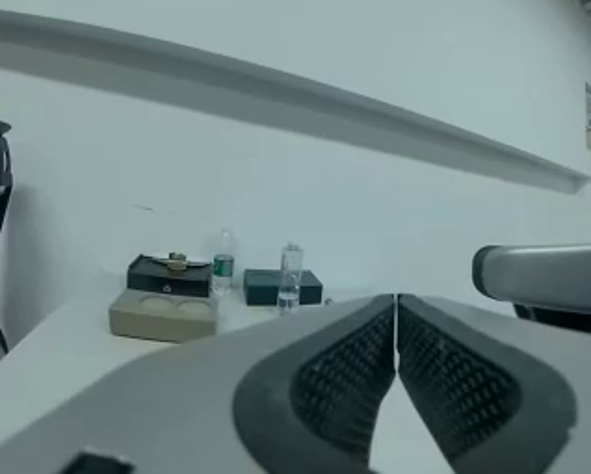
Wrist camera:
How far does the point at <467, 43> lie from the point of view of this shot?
Around 34.1 in.

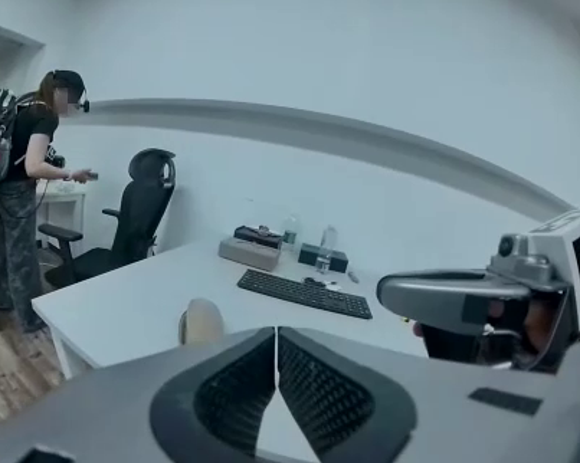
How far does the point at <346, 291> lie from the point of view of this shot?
Around 32.7 in.

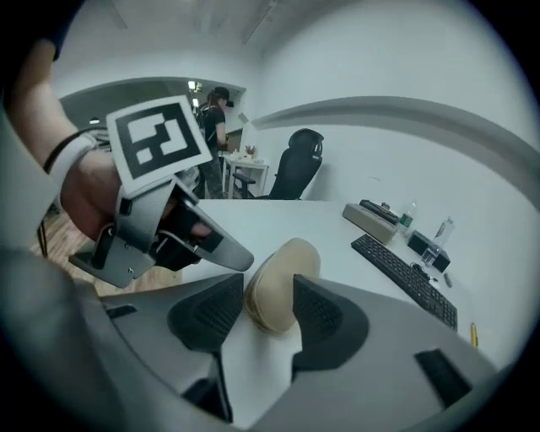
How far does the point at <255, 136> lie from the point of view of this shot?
Around 92.9 in.

